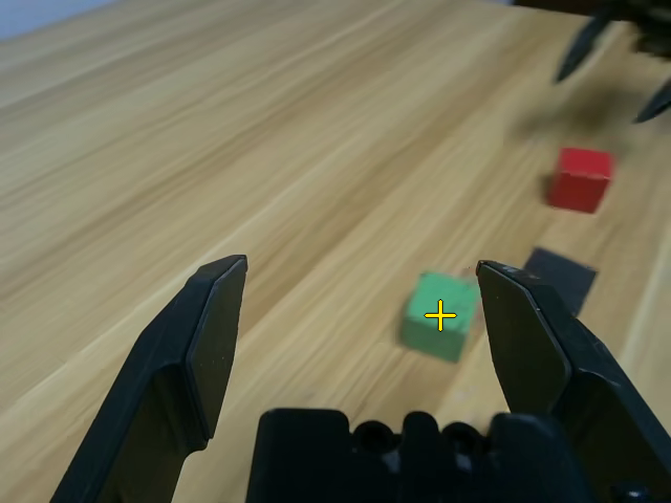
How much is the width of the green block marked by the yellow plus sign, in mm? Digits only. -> 40
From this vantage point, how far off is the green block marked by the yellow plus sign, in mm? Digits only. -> 251
